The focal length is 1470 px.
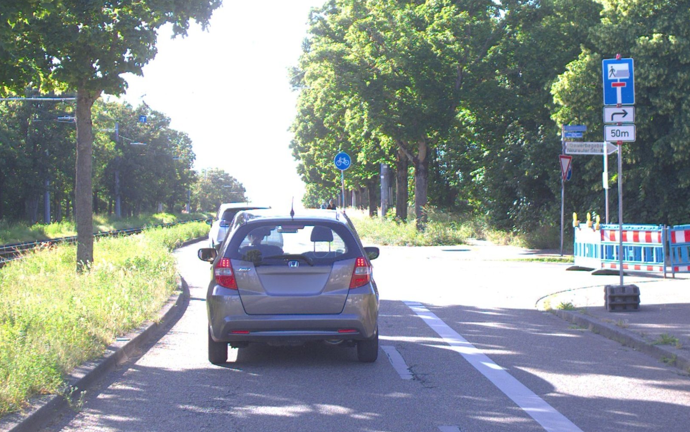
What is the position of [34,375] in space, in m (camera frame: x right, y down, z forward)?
(-2.17, 1.11, 10.29)

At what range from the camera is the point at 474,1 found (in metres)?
47.8

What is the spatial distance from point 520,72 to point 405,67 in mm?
7168

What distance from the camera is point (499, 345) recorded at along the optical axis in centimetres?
1690

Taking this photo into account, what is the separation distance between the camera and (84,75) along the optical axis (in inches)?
1010

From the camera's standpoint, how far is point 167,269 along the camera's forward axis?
25.7m

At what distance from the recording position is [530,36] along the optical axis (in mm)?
59124

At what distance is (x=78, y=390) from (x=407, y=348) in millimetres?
6058

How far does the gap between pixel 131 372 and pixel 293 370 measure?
1.55 m

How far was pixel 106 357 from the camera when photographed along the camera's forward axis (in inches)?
534

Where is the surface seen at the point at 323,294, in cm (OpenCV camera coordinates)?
(-19, 70, 1335)

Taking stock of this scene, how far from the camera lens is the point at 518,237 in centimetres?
5077

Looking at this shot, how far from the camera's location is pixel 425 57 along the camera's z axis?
48901mm

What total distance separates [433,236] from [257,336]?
3723 cm

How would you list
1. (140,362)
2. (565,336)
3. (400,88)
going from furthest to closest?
(400,88)
(565,336)
(140,362)

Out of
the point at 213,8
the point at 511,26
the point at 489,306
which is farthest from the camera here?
the point at 511,26

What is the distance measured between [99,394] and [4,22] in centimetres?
519

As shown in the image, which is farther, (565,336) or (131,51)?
(131,51)

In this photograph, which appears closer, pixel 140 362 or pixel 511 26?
pixel 140 362

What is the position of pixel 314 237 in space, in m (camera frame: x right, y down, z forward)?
(-0.28, 0.20, 13.43)

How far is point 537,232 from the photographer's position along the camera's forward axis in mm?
50649

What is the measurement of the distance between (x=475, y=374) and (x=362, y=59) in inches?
1454

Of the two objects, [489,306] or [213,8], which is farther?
[213,8]
